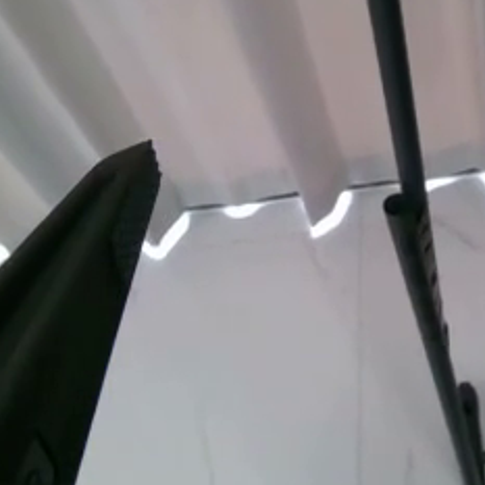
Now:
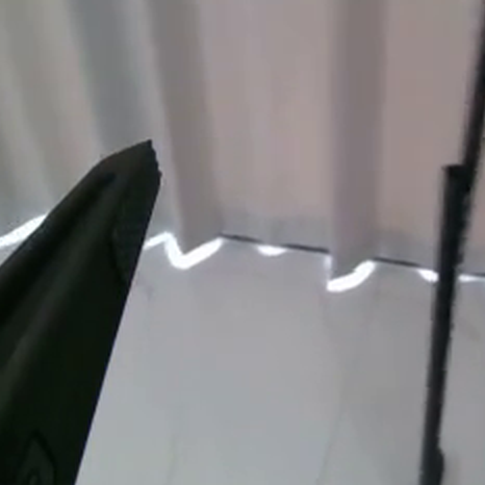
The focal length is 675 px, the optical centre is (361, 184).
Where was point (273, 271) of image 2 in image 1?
[250, 232]
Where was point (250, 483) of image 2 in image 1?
[292, 469]
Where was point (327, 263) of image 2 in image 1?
[302, 208]
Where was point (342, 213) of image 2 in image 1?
[300, 157]
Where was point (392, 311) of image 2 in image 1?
[383, 240]
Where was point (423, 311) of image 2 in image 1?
hidden
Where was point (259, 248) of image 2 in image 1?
[229, 212]
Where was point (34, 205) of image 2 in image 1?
out of view
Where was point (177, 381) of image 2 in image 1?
[190, 382]
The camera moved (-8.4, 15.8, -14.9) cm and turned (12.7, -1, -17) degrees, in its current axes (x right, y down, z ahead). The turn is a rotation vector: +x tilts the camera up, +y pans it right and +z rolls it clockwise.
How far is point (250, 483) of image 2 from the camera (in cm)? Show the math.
In image 1: (292, 469)
Lens distortion: small
Corrected for the turn = (292, 469) rotated by (-12.7, 1, 17) degrees = (182, 626)
Shift in y = 626 - 483 = 143 px
Pixels from centre = 626 - 184 = 442 px
Depth = (focal length * move down - pixels from centre * move ahead) / shift = (675 * 15.8 - 442 * (-14.9)) / 143 = (10665 - (-6585.8)) / 143 = 17250.8 / 143 = 120.6 cm
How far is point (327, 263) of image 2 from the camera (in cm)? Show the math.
In image 1: (302, 208)
Lens distortion: small
Corrected for the turn = (302, 208) rotated by (-12.7, 1, 17) degrees = (285, 342)
Shift in y = 342 - 263 = 79 px
Pixels from centre = 342 - 184 = 158 px
Depth = (focal length * move down - pixels from centre * move ahead) / shift = (675 * 15.8 - 158 * (-14.9)) / 79 = (10665 - (-2354.2)) / 79 = 13019.2 / 79 = 164.8 cm
